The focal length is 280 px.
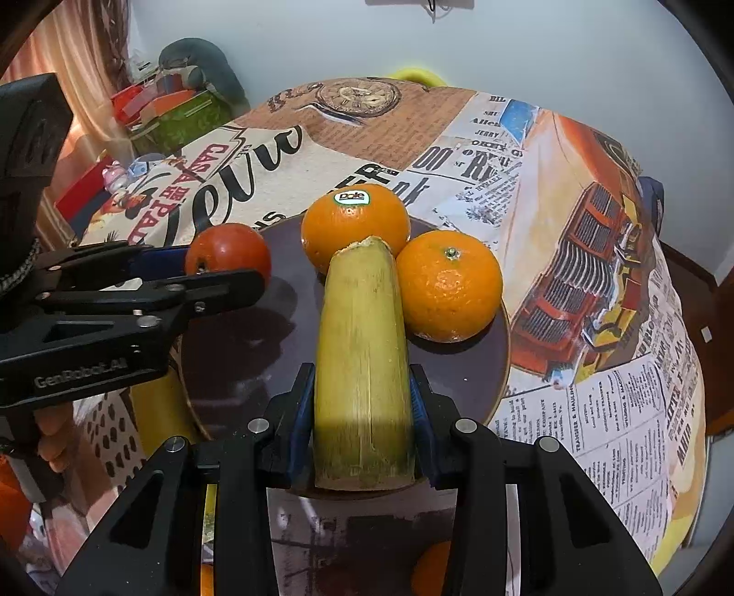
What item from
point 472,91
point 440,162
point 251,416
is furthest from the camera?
point 472,91

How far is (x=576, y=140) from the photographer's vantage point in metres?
0.248

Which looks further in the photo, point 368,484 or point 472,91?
point 472,91

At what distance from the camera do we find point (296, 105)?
347 mm

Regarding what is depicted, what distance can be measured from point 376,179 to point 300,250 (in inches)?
4.86

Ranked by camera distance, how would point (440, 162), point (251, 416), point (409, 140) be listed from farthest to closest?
1. point (409, 140)
2. point (440, 162)
3. point (251, 416)

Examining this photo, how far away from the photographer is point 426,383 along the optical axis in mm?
100

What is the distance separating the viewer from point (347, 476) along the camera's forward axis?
0.251 feet

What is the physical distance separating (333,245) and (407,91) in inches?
15.70

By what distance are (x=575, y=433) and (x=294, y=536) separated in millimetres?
161

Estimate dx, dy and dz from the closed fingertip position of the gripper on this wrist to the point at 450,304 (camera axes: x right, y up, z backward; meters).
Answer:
(0.042, 0.036, 0.000)

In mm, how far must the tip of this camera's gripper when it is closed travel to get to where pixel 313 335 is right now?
50

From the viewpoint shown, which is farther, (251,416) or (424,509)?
(251,416)

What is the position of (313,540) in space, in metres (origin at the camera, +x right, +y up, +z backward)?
(-0.022, -0.116, -0.101)

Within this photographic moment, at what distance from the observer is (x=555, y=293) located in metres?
0.165

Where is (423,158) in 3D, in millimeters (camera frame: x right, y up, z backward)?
(73, 164, -285)

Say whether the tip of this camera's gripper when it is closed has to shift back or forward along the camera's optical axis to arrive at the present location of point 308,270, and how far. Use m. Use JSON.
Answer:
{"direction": "forward", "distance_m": 0.064}

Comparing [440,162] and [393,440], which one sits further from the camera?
[440,162]

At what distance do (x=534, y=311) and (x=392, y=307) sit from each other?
4.36 inches

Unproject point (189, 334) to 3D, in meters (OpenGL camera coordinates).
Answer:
(-0.103, -0.019, -0.151)

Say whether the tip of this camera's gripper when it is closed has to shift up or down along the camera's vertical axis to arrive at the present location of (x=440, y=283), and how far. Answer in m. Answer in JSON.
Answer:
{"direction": "up", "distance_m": 0.046}

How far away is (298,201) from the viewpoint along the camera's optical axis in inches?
10.08

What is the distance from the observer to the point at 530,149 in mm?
254

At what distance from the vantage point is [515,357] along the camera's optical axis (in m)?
0.146

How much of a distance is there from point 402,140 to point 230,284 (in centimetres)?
29.1

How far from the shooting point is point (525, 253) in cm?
18.5

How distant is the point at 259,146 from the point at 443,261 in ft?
0.872
